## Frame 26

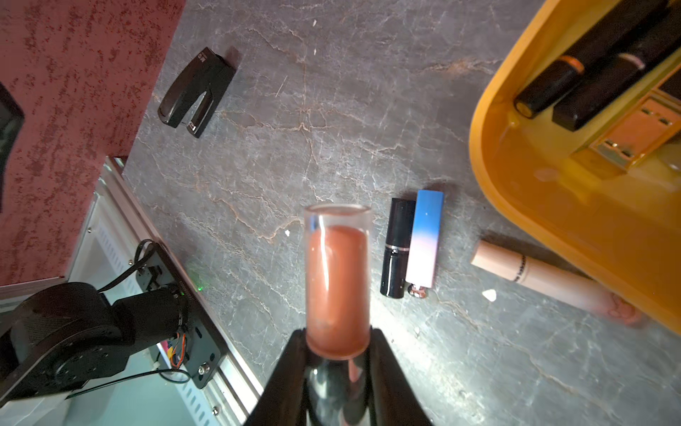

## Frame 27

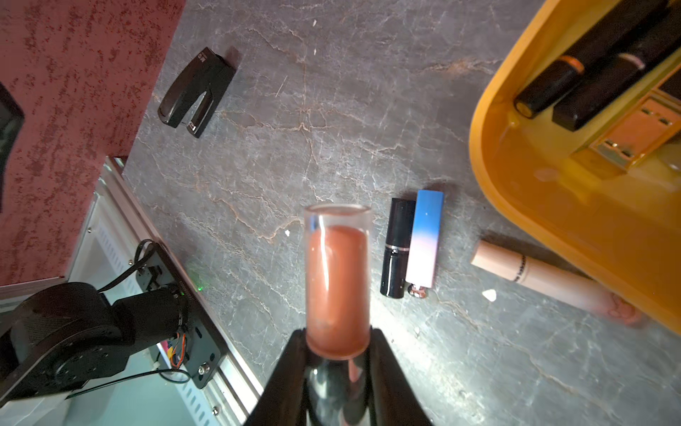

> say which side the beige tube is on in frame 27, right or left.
Right.
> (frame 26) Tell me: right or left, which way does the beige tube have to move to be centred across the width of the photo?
Left.
